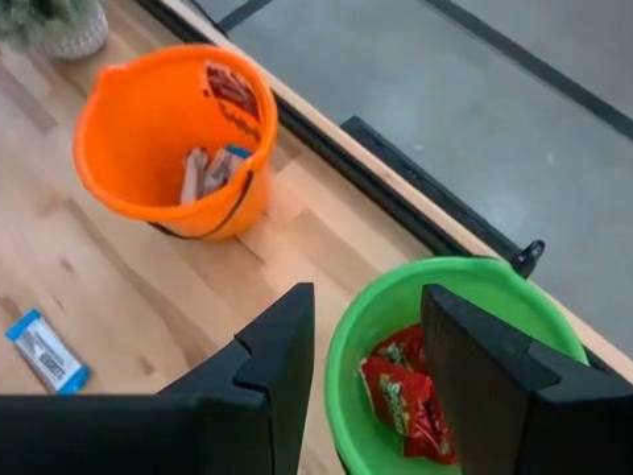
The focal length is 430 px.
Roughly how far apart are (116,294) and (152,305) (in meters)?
0.04

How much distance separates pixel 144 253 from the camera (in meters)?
0.46

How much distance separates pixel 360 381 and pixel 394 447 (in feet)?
0.20

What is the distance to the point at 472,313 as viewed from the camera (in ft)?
0.28

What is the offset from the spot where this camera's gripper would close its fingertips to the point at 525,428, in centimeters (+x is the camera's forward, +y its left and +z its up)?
(-5.1, -1.3, -0.9)

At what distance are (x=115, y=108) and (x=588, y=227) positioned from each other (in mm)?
1342

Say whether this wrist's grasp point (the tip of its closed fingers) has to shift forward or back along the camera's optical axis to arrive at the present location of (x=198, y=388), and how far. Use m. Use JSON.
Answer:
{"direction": "back", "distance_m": 0.048}

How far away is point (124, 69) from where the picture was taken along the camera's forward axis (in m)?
0.38

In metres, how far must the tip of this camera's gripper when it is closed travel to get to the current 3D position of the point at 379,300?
0.20

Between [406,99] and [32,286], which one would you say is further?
[406,99]

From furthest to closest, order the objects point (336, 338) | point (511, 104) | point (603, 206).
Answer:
point (511, 104) → point (603, 206) → point (336, 338)

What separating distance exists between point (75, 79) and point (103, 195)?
31.6 cm

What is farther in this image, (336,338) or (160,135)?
(160,135)

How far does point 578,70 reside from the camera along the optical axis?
4.842ft

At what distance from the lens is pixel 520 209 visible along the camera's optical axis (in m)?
1.31

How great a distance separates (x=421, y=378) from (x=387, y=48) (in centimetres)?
151.5

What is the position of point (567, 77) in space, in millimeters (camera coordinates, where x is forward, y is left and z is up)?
(1471, -896, 571)

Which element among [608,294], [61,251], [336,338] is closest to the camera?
[336,338]

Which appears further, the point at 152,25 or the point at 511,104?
the point at 511,104

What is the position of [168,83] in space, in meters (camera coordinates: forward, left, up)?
(0.408, 0.138, 0.144)

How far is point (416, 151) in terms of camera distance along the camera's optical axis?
141.7 centimetres

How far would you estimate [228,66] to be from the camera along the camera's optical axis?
38.3 cm

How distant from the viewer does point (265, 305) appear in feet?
1.42

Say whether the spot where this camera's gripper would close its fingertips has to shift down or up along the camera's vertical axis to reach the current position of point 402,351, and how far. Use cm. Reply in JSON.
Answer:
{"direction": "down", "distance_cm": 8.3}

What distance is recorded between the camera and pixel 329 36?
5.352 feet

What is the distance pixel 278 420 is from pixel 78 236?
1.578ft

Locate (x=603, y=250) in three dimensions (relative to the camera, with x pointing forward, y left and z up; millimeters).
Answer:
(1238, -861, -38)
